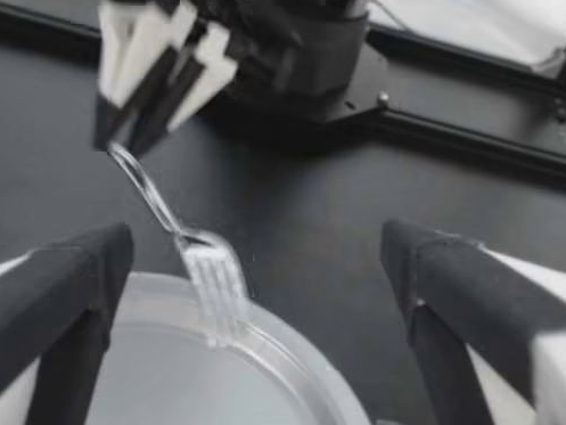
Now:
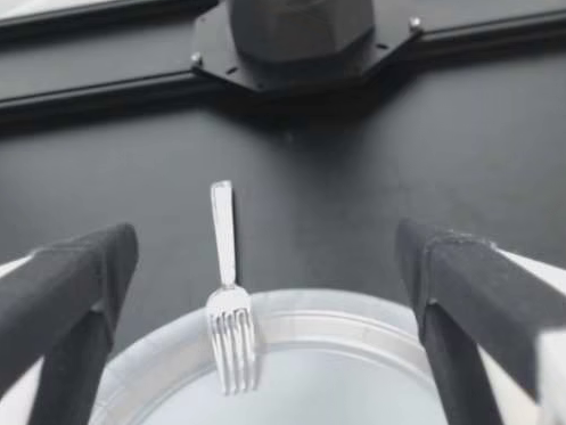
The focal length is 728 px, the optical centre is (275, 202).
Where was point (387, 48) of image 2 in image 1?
[354, 109]
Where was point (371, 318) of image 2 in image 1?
[270, 333]
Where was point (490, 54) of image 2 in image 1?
[431, 149]
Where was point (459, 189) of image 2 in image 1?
[371, 253]
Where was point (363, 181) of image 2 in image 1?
[295, 214]
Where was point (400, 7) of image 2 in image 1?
[374, 77]
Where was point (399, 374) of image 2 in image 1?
[277, 388]
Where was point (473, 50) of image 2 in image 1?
[419, 140]
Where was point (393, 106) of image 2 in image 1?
[339, 160]
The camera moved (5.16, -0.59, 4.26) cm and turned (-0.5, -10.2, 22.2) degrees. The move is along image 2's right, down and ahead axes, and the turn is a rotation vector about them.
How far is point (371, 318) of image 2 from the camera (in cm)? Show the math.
Same point in image 1: (270, 333)
Lens distortion: small
Without the rotation = (270, 333) rotated by (0.5, 10.2, -22.2) degrees = (448, 296)
Disparity in x = 448 - 371 = 77 px
Pixels from centre = 448 - 275 = 173 px
Depth = (focal length × move right - pixels from centre × move ahead) / disparity = (728 × 5.16 - 173 × 4.26) / 77 = (3756.48 - 736.98) / 77 = 3019.5 / 77 = 39.2 cm
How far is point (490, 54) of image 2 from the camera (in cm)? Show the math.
Same point in image 1: (431, 149)
Lens distortion: small
Without the rotation = (431, 149) rotated by (0.5, 10.2, -22.2) degrees = (535, 56)
Disparity in x = 535 - 490 = 45 px
Pixels from centre = 535 - 275 = 260 px
Depth = (focal length × move right - pixels from centre × move ahead) / disparity = (728 × 5.16 - 260 × 4.26) / 45 = (3756.48 - 1107.6) / 45 = 2648.88 / 45 = 58.9 cm
